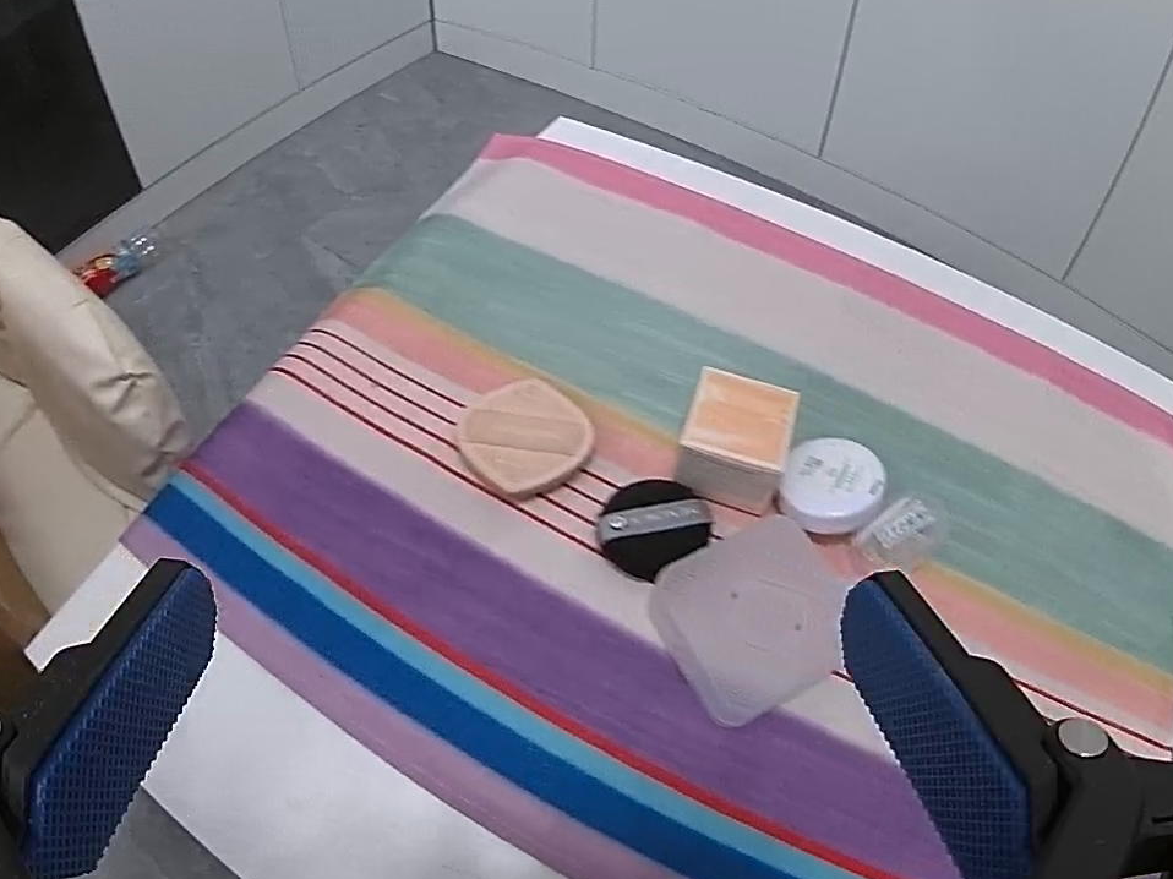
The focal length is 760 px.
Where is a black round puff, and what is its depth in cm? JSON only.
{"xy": [655, 528], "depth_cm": 35.0}
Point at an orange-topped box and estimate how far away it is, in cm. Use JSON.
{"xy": [737, 431], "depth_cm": 34.7}
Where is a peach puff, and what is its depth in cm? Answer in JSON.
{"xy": [528, 436], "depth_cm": 38.3}
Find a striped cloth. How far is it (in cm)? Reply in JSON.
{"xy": [472, 600], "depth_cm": 34.2}
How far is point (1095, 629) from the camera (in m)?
0.30
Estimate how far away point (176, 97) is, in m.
1.17
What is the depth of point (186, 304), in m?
1.13
